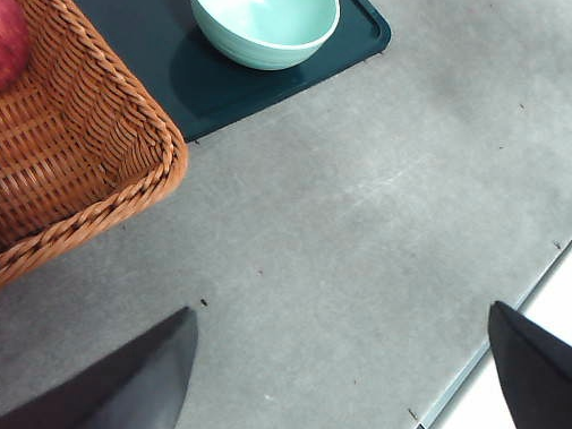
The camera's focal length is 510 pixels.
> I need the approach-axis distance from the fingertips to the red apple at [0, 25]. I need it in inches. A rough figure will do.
8 in
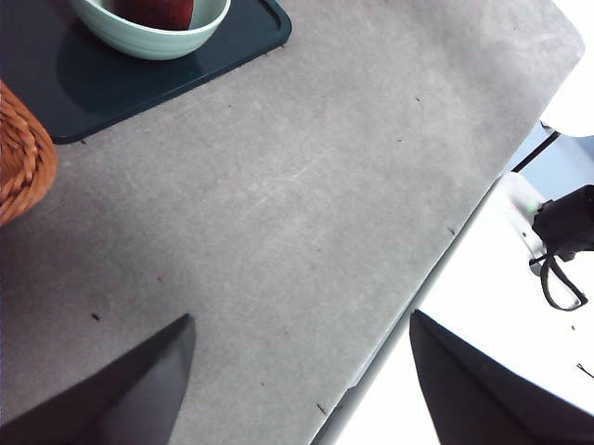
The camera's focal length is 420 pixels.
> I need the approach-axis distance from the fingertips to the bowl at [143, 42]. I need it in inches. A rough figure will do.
8 in
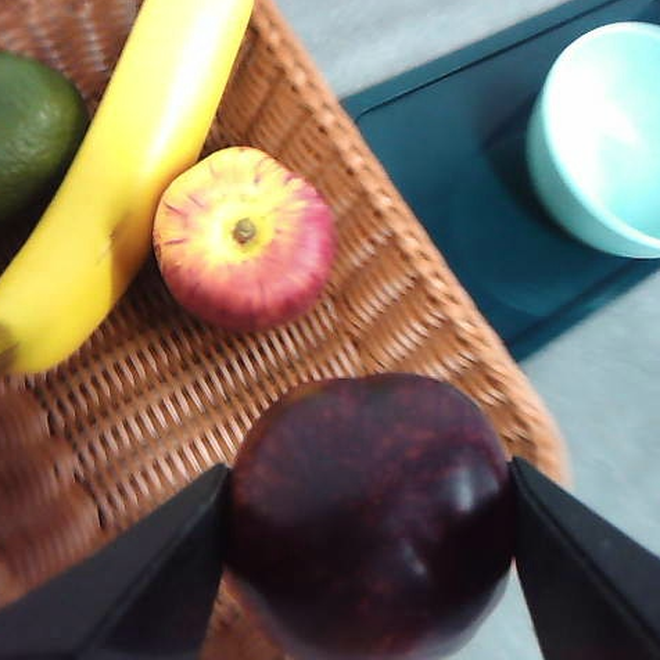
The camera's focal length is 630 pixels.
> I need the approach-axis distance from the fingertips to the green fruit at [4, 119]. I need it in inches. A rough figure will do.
6 in
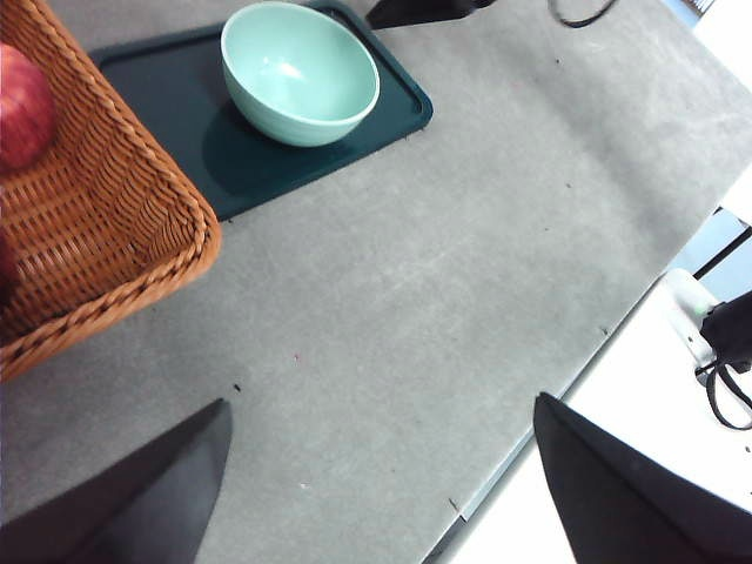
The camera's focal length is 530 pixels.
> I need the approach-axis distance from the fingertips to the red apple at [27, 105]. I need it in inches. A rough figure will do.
8 in
